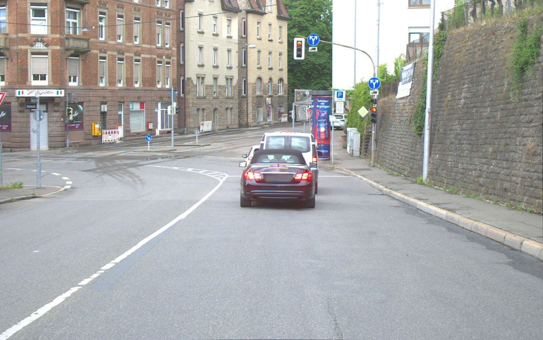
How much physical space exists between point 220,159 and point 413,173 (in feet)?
70.3

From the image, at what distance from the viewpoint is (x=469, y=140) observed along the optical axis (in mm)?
28245

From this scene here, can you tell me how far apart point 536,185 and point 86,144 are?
57.8 meters

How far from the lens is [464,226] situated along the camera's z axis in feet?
62.4

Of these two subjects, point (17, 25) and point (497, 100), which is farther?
point (17, 25)

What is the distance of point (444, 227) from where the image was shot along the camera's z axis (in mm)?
18834

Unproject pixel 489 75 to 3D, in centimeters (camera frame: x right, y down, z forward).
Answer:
(613, -252, 2701)

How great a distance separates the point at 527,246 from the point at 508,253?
0.34m

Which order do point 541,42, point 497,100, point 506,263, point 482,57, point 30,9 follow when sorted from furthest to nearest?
point 30,9
point 482,57
point 497,100
point 541,42
point 506,263

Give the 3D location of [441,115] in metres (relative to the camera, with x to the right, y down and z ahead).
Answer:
(5.79, -1.70, 32.71)

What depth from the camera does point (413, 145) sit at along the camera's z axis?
39922mm

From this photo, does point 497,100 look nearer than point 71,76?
Yes

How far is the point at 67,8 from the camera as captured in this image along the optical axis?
232ft

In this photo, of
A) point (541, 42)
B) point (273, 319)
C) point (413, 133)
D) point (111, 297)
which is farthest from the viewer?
point (413, 133)

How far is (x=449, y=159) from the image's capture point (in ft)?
101

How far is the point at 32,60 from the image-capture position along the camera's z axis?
6995cm

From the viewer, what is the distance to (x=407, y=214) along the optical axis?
73.1ft

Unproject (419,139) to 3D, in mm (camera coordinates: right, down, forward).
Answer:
(5964, -1079, 38548)

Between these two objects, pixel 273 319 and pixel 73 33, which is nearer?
pixel 273 319

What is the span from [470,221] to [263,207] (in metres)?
5.96

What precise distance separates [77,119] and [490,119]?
50.9m

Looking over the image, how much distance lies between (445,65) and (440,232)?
18350 millimetres

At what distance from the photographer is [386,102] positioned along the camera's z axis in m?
47.9
